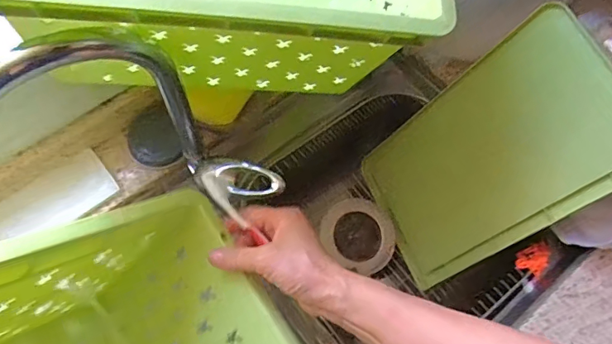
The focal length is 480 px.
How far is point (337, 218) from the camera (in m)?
0.686
